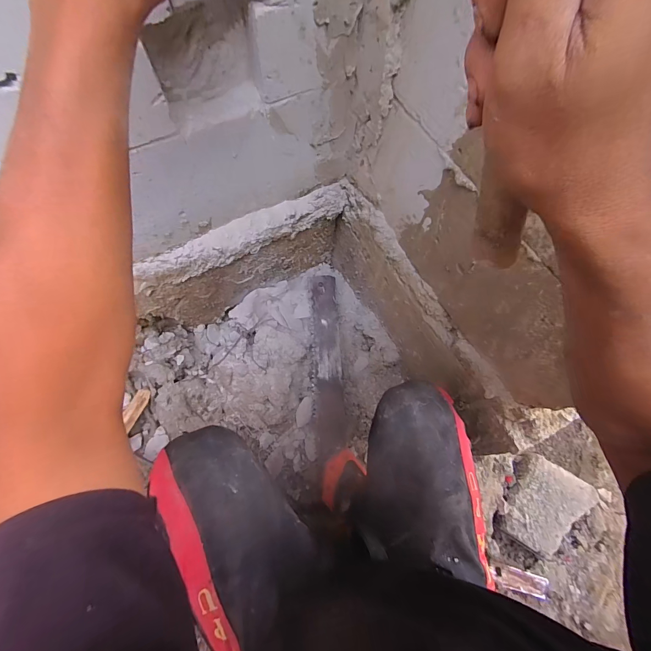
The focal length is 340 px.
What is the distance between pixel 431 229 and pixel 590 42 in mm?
411

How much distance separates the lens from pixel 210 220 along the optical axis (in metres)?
0.571

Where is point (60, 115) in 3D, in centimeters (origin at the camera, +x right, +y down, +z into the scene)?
(-13.4, -10.6, 17.0)

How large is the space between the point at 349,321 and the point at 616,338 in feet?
2.037

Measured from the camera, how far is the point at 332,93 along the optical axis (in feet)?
1.579

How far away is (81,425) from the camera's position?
20.0cm

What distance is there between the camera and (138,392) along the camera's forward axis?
2.260 ft

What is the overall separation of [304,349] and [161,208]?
1.323 ft

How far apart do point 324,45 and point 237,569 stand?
24.99 inches

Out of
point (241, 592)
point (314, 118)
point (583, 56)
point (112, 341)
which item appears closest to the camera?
point (583, 56)

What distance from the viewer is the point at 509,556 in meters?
0.776

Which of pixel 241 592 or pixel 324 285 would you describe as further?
pixel 324 285

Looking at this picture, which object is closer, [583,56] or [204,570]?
[583,56]

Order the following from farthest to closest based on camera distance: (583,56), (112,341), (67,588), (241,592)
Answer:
(241,592) > (112,341) > (67,588) > (583,56)

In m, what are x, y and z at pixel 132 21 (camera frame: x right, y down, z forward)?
(-0.101, -0.159, 0.176)

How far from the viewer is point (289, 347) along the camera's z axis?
0.770 metres

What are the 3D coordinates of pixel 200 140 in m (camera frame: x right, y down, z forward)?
(-0.166, -0.246, 0.446)

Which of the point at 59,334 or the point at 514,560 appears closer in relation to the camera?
the point at 59,334

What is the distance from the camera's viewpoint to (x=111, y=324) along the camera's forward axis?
8.50 inches

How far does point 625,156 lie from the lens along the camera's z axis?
12.7 centimetres

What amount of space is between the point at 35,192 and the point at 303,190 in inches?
19.73

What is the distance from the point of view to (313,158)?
0.573 metres

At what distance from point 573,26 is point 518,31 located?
0.050 feet
